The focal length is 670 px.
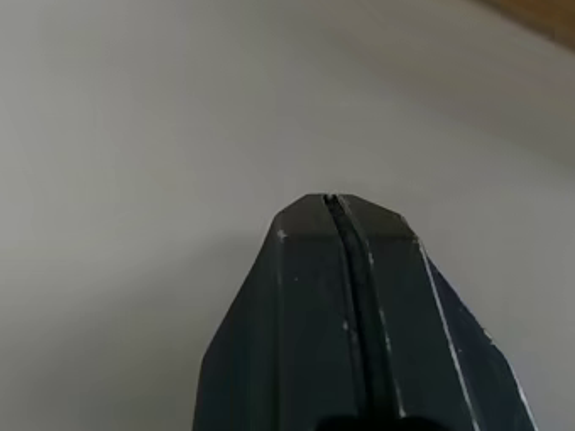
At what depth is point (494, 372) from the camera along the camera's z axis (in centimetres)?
6.2

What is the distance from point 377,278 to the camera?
68 millimetres

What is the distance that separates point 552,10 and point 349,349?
0.372 feet

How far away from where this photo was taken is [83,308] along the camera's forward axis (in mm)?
86

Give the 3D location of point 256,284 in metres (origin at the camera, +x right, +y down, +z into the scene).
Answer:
(-0.003, 0.008, 0.074)

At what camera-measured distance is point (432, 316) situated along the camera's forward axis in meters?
0.064

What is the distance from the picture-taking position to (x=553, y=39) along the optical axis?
5.75 inches

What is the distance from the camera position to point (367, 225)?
7.6 cm

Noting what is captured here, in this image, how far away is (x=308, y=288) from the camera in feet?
0.222

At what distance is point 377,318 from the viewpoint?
0.064 metres

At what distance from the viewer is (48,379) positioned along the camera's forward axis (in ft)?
0.258

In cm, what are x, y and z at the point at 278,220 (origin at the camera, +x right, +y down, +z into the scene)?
(-0.1, 0.1, 8.5)

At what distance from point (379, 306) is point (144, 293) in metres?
0.036

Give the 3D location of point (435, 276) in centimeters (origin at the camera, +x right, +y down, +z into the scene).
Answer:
(1.5, 0.6, 6.9)

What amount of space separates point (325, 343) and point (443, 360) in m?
0.011
